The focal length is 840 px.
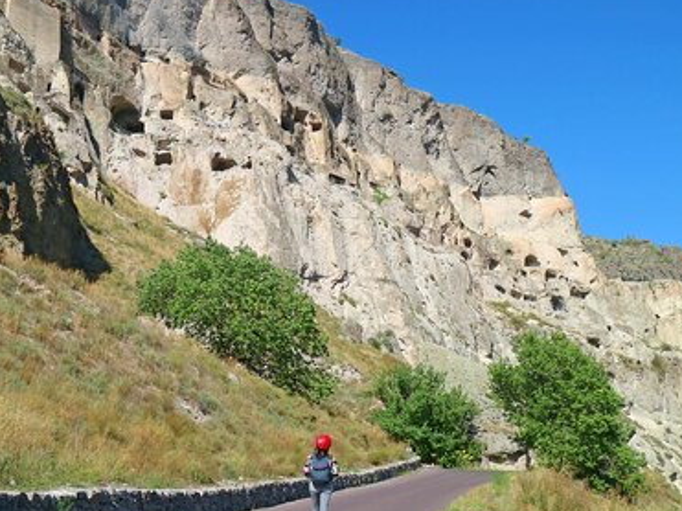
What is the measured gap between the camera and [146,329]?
84.0 ft

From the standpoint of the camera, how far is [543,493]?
65.1 feet

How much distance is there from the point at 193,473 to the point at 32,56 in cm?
4526

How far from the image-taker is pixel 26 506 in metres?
9.72

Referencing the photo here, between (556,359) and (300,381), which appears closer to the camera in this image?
(300,381)

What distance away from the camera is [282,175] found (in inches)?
2715

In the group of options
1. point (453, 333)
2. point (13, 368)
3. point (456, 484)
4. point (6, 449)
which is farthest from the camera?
point (453, 333)

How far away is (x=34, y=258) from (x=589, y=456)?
97.9 feet

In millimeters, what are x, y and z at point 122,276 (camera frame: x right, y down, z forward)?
(-10744, 1044, 40731)

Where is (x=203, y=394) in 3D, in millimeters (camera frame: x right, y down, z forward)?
(-3691, 3701, 22447)

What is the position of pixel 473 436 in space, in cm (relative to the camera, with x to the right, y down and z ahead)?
(793, 1091, 5215)

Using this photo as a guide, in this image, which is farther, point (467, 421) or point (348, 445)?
point (467, 421)

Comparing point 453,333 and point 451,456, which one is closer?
point 451,456

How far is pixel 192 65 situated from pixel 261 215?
21875 millimetres

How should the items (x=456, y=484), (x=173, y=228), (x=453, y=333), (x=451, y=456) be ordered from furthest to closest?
(x=453, y=333) > (x=173, y=228) > (x=451, y=456) > (x=456, y=484)

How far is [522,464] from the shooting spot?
54.6 metres

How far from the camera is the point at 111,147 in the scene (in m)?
64.2

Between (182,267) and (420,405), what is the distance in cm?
1628

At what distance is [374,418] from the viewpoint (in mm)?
45913

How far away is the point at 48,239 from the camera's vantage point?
34.6 m

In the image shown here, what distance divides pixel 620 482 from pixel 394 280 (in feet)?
112

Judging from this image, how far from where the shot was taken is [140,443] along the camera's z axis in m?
15.8

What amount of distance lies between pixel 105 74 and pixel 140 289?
3652 centimetres
